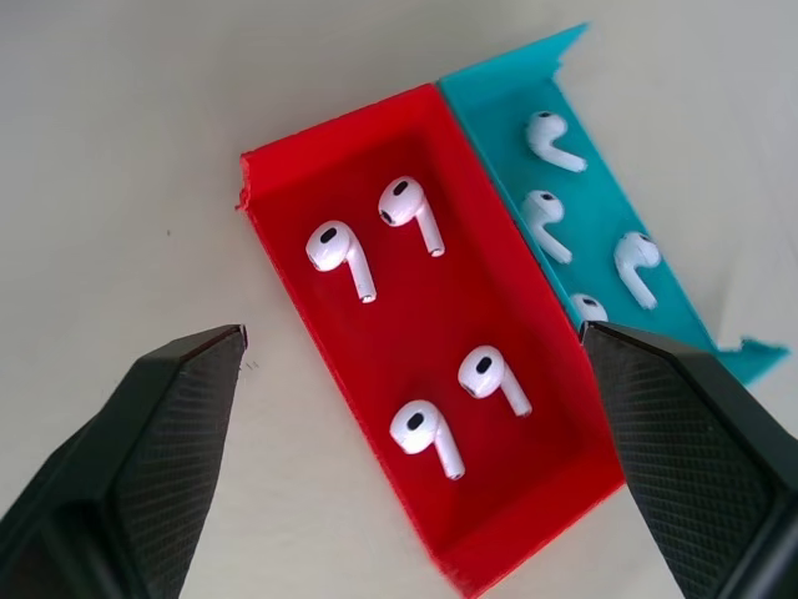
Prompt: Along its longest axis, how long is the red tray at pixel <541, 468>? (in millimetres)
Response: 186 mm

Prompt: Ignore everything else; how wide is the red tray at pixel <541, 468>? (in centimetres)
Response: 9.8 cm

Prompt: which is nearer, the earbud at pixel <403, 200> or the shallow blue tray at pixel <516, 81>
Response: the earbud

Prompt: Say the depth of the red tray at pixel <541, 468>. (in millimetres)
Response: 216 mm

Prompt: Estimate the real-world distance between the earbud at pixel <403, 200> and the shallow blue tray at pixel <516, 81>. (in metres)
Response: 0.099 m

